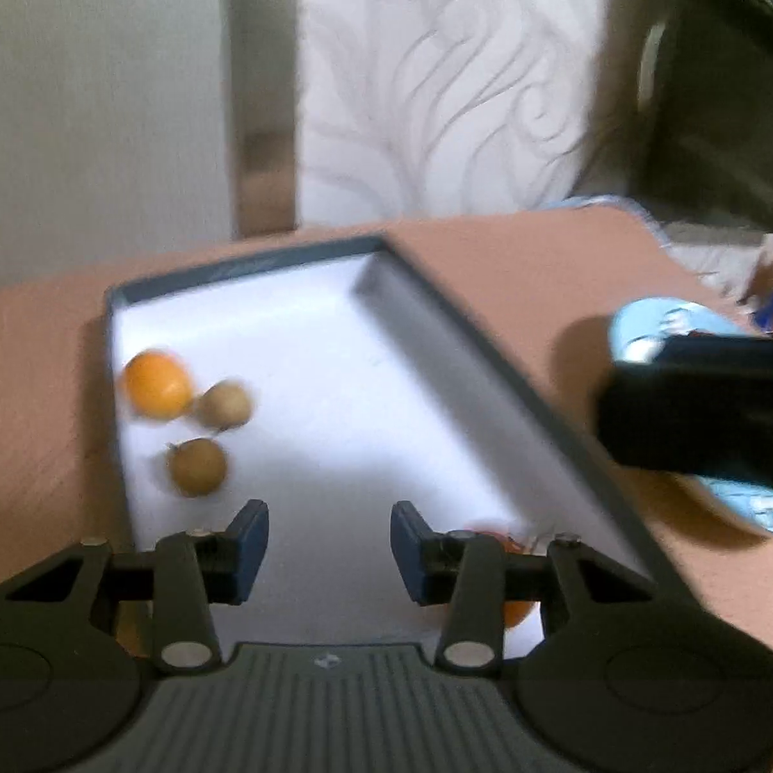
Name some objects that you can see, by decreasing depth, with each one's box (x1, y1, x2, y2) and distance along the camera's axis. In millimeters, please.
white rectangular tray: [108, 238, 688, 651]; 247 mm
brown round fruit: [195, 380, 253, 430]; 218 mm
orange fruit: [122, 350, 194, 421]; 209 mm
brown round fruit: [167, 438, 228, 498]; 186 mm

